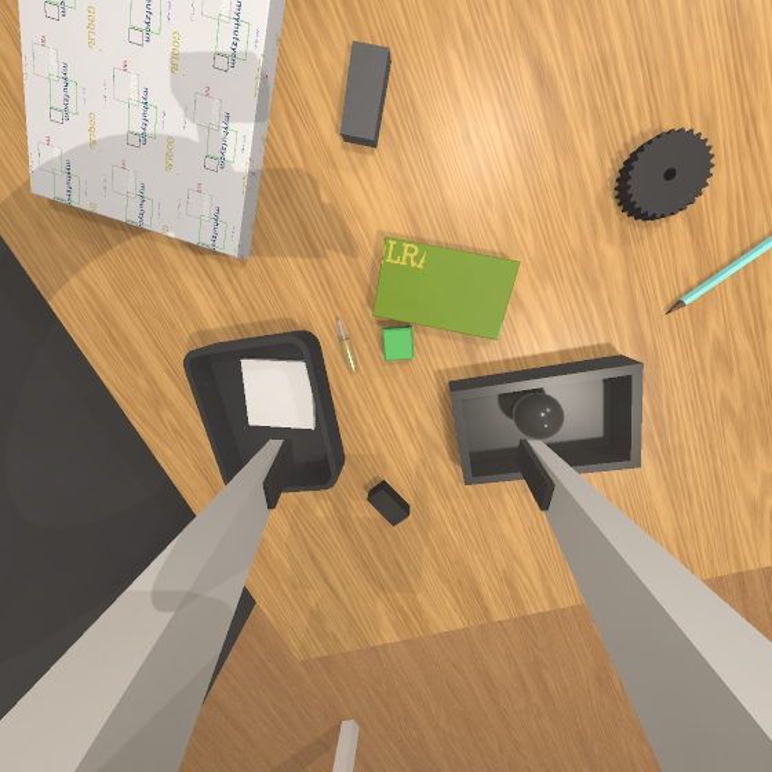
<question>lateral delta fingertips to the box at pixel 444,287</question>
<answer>right: 38mm</answer>
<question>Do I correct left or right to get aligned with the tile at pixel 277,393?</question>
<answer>left</answer>
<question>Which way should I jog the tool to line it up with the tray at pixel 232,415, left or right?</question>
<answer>left</answer>
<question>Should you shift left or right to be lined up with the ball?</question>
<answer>right</answer>
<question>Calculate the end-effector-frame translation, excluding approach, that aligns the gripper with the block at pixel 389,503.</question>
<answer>left: 4mm, down: 188mm</answer>
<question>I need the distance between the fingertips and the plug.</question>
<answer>200mm</answer>
